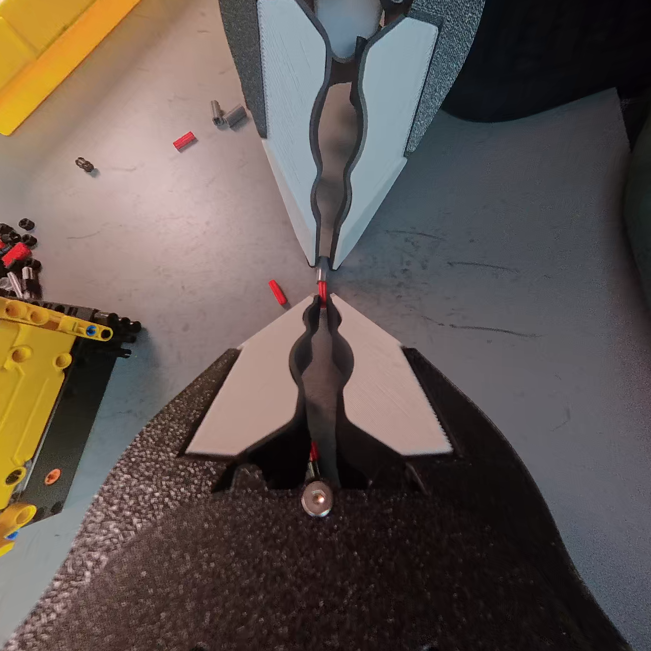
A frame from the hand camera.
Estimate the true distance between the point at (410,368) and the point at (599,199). 17.1 centimeters
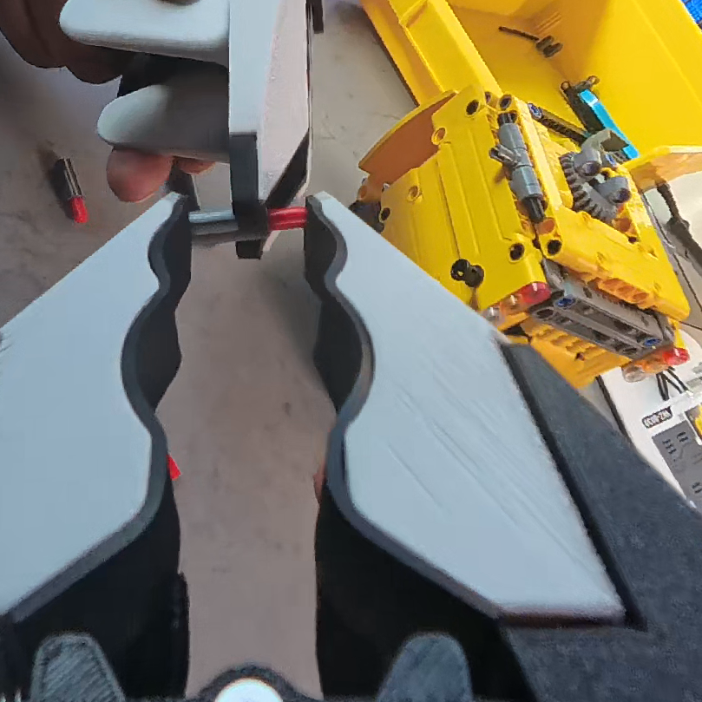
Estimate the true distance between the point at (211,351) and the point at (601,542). 18.6 centimeters
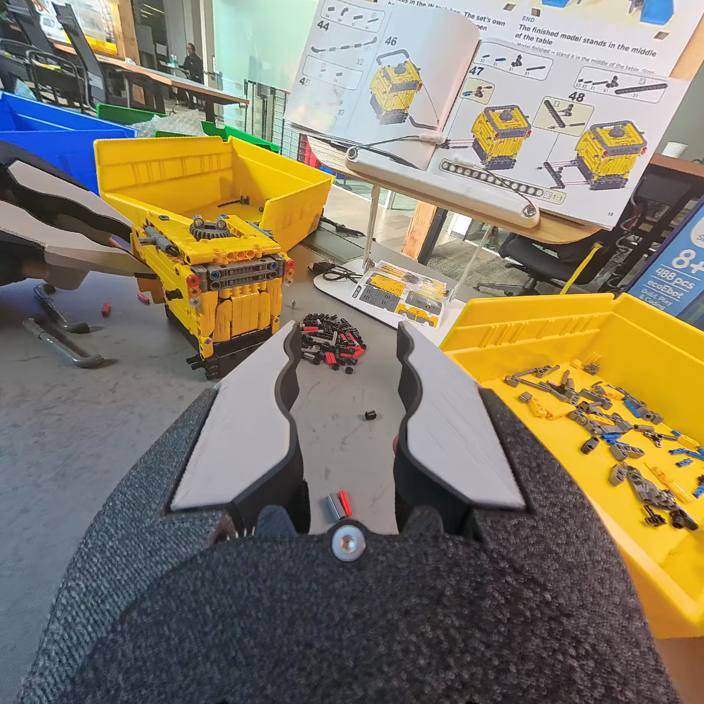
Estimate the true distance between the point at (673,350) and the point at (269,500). 46.4 centimeters
